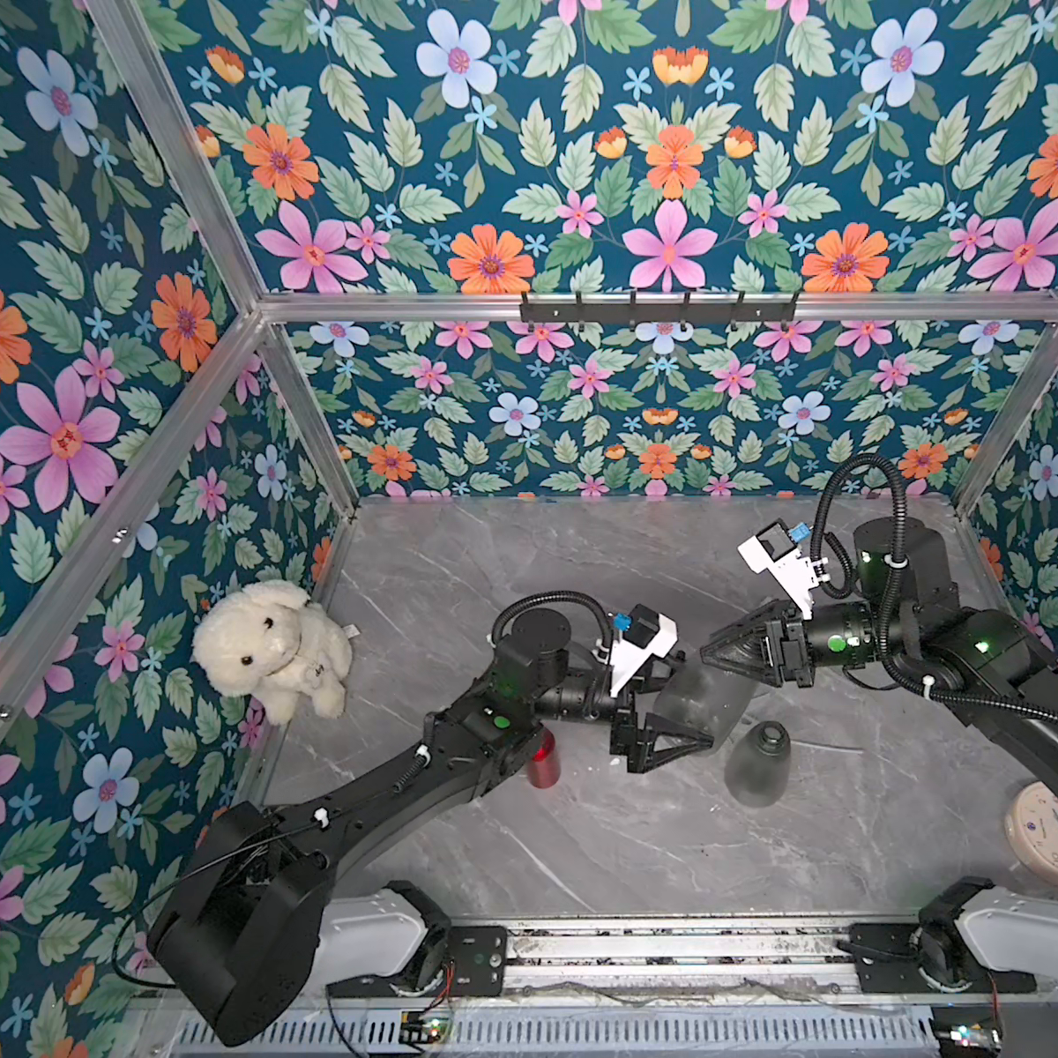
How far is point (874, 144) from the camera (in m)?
0.799
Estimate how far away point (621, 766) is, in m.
0.908
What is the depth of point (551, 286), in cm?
94.1
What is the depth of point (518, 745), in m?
0.613
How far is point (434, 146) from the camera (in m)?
0.796
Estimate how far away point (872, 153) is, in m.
0.805
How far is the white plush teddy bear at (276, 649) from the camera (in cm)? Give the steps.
Edges: (207, 603), (345, 695)
Physical span ≈ 22.4 cm
Span in pixels = √((345 − 207)² + (695 − 603)²) = 166 px
Focal length ≈ 650 px
Distance = focal length × physical span ÷ span in pixels = 650 × 22.4 ÷ 166 = 87.7 cm
